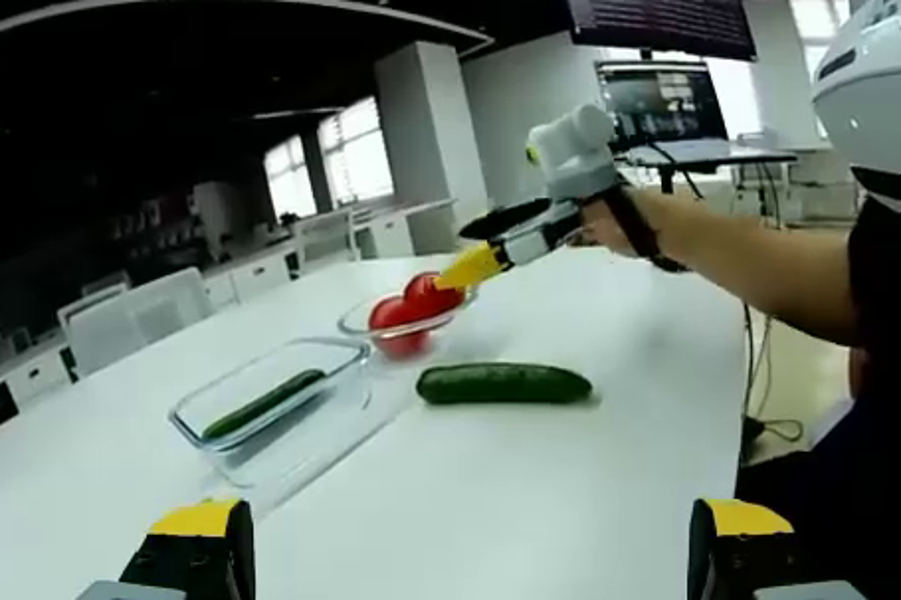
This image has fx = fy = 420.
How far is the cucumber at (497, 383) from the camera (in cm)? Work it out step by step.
Real size ~ 15.0 cm
Edge pixels: (418, 383), (589, 383)
Size in pixels = 589 - 418 = 171 px
Distance from the camera = focal length * real size / size in pixels = 420 * 15.0 / 171 = 36.8 cm
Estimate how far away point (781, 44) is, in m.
2.695
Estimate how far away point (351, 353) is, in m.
0.408
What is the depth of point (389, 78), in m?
4.090
